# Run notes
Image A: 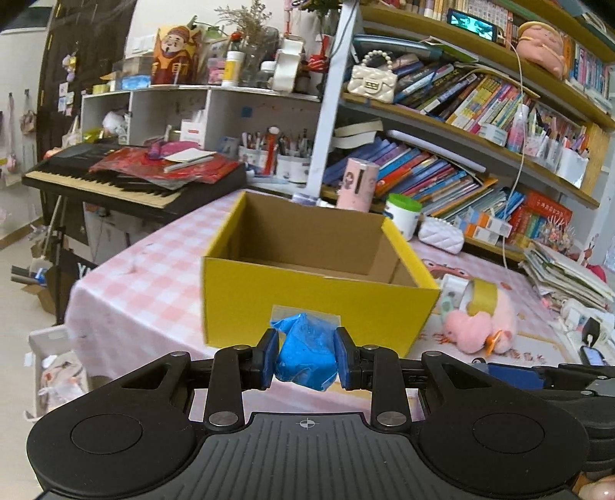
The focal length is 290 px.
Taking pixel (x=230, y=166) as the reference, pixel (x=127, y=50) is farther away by 0.190 m.
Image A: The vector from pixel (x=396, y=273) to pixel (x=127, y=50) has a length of 1.691 m.
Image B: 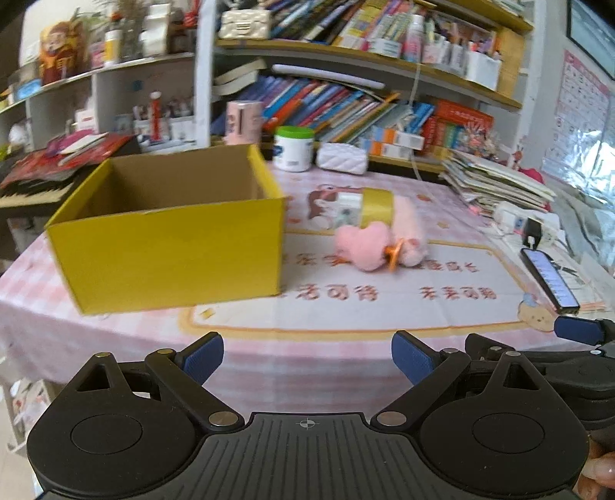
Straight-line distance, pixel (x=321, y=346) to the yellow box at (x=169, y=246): 0.177 m.
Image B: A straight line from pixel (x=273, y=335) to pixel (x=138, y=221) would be 0.171 m long.
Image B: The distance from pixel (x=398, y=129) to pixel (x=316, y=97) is 0.262 m.
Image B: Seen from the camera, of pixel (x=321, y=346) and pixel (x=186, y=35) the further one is pixel (x=186, y=35).
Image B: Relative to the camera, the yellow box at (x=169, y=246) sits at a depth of 0.246 m.
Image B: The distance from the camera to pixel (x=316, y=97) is 0.725 m.
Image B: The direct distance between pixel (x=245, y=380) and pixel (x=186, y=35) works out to 0.911 m.
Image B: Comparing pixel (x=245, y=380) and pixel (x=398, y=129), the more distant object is pixel (x=398, y=129).
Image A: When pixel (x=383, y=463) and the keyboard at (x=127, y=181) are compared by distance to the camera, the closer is pixel (x=383, y=463).
